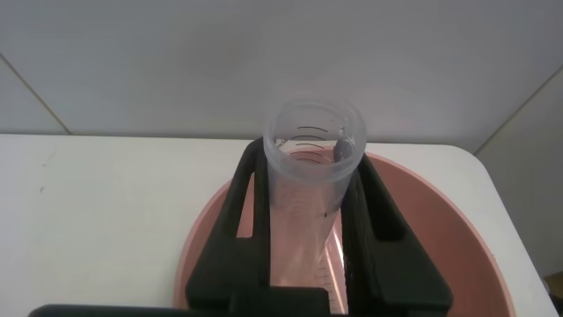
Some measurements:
Question: the depth at point (127, 170)?
[a] 54 mm
[b] 90 mm
[c] 148 mm
[d] 244 mm
Answer: d

Question: How far away from the viewer does point (409, 129) sit?
[a] 511 mm
[b] 257 mm
Answer: b

Question: What distance separates point (456, 66) from the camera?
[a] 203 mm
[b] 43 mm
[c] 93 mm
[d] 445 mm
Answer: a

Question: Depth order question: does point (532, 294) come after point (464, 178) going away from the camera?
[a] No
[b] Yes
Answer: a

Question: Work out how far point (519, 18) is from the camera's viewpoint.
[a] 80 mm
[b] 382 mm
[c] 175 mm
Answer: c

